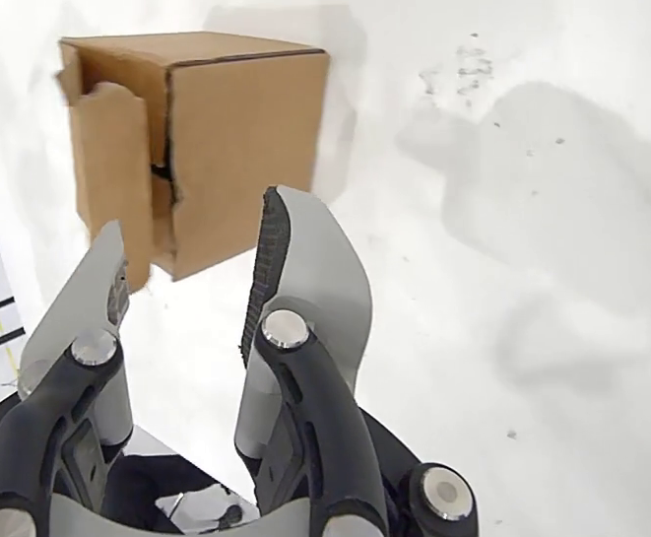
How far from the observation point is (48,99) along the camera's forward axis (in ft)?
1.111

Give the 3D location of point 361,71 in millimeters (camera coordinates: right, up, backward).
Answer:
(14, 78, -189)

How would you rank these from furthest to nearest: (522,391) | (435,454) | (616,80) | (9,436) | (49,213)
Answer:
(49,213)
(435,454)
(522,391)
(616,80)
(9,436)

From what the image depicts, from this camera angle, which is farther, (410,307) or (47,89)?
(47,89)

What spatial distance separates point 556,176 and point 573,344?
6.0 cm

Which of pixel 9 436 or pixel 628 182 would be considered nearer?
pixel 9 436

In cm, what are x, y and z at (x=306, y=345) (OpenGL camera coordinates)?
(-0.4, -1.3, -8.3)

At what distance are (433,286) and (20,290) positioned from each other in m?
0.532

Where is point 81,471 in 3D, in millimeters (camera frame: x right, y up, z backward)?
(-39, -33, -71)

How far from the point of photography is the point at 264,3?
200 mm

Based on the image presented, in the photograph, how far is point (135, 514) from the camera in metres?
1.055

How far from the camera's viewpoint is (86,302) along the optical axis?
0.303 ft

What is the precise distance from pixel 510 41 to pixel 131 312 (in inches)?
13.11

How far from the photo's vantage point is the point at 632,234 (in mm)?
163

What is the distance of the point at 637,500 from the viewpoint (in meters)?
0.196

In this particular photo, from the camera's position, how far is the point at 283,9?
19.6 centimetres

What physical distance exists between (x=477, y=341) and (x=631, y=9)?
0.125 m

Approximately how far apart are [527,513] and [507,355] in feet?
0.245

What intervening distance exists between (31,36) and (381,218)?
327 millimetres

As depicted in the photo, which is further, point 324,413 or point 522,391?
point 522,391

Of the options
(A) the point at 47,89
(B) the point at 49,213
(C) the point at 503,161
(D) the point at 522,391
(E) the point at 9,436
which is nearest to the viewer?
(E) the point at 9,436

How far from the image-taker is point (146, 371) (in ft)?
1.299

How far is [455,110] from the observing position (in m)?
0.176
